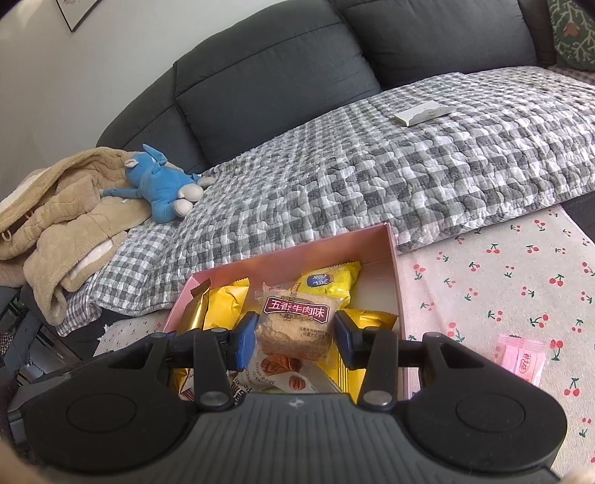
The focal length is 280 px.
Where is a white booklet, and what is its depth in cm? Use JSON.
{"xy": [424, 111], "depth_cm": 31.6}
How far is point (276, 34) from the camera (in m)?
0.609
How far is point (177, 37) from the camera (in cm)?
74.8
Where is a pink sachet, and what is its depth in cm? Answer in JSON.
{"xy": [520, 357], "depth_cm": 11.9}
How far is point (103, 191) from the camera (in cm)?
76.1
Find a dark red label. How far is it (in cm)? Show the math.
Position in the image: (296, 309)
Edges: (265, 304), (328, 314)
Span in the image = √((328 - 265)² + (314 - 304)²) = 64 px
Physical span ≈ 3.2 cm
Depth = focal length × physical span / span in the image = 280 × 3.2 / 64 = 14.0 cm
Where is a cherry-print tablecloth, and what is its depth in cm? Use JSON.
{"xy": [502, 283], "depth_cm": 18.7}
